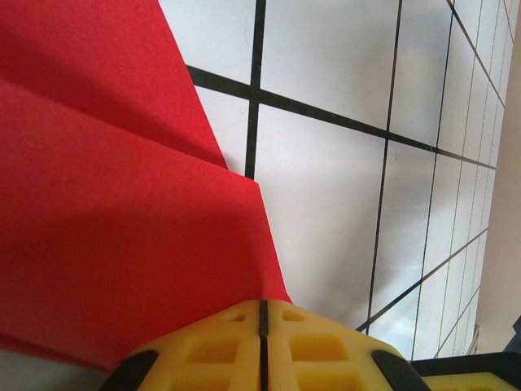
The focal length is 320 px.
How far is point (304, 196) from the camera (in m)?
0.114
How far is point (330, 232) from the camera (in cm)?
13.0
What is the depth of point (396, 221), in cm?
18.8
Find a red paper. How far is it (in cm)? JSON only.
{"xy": [133, 238], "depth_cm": 6.6}
